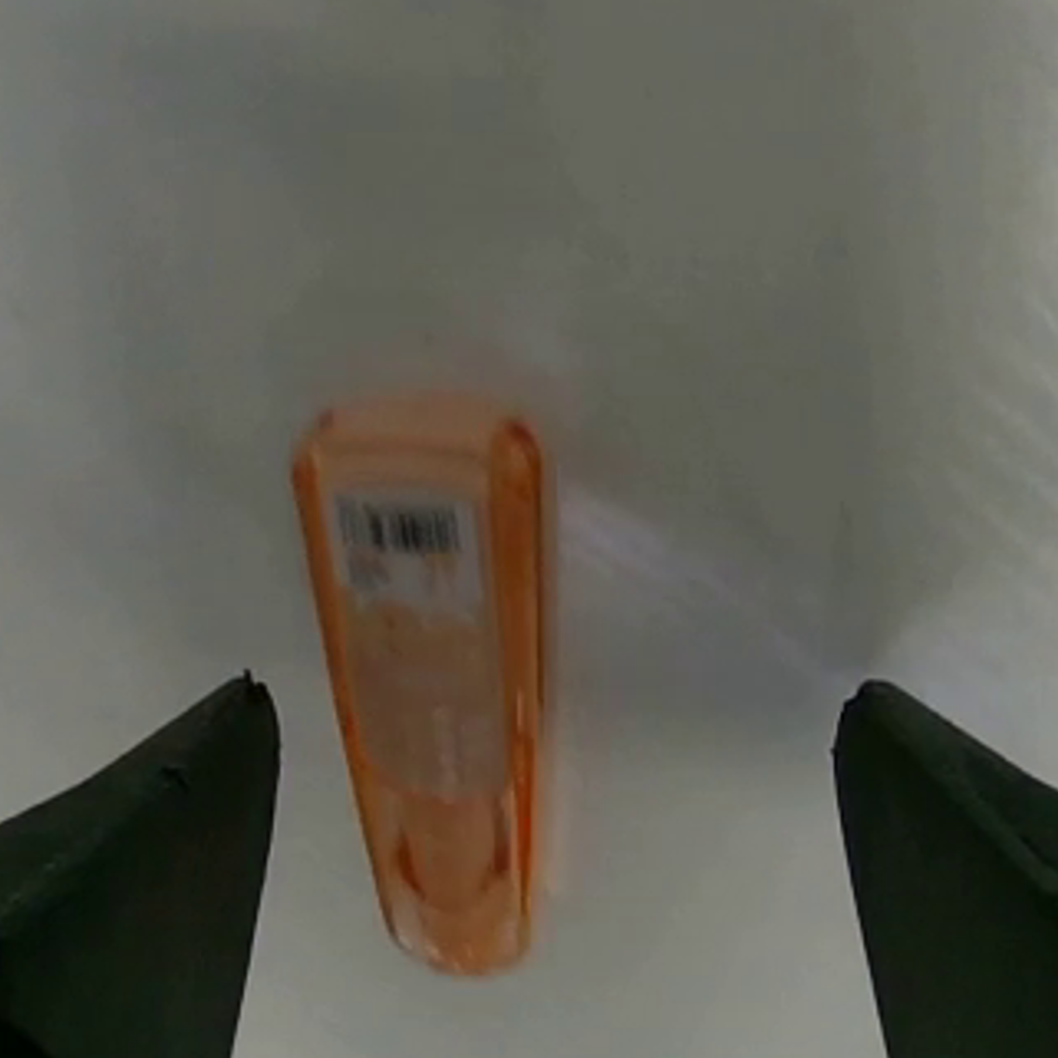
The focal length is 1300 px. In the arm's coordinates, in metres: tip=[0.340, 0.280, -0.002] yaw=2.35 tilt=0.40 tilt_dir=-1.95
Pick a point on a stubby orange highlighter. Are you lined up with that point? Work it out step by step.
Stubby orange highlighter: pixel (420, 486)
Where the gripper would land: (572, 649)
Offset right in the picture ≈ -0.014 m
Offset up in the picture ≈ 0.028 m
Picture right, in the arm's axes = (cos(yaw), sin(yaw)) = (cos(2.35), sin(2.35)) = (-0.703, 0.711)
Picture up, in the arm's axes = (-sin(yaw), cos(yaw)) = (-0.711, -0.703)
Move = offset right × picture right + offset up × picture up = -0.014 × (-0.703, 0.711) + 0.028 × (-0.711, -0.703) = (-0.010, -0.030) m
Target = tip + move = (0.340, 0.280) + (-0.010, -0.030) = (0.330, 0.250) m
Length of the move = √((-0.010)² + (-0.030)²) = 0.032 m
Lined up (within 0.02 m)? 0.032 ≥ 0.02, so no
